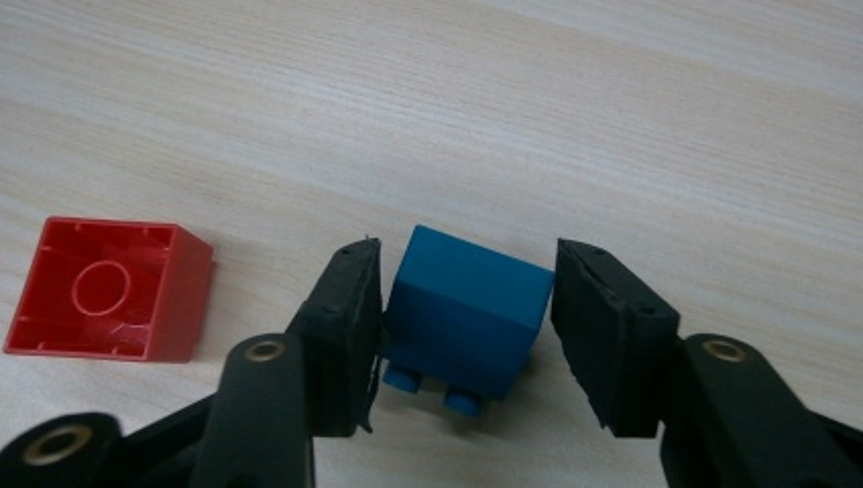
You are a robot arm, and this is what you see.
Please determine how far apart the blue brick at (463, 306) and the red brick at (108, 291) are. In inches, please.
Measured in 3D, the distance from the blue brick at (463, 306) to the red brick at (108, 291) is 3.5 inches.
Would you mind estimating how wide the blue brick at (463, 306) is in inches?
From the image, the width of the blue brick at (463, 306) is estimated at 1.2 inches.
Find the distance between the red brick at (108, 291) and the camera. In inches, please.
The depth at the red brick at (108, 291) is 4.3 inches.
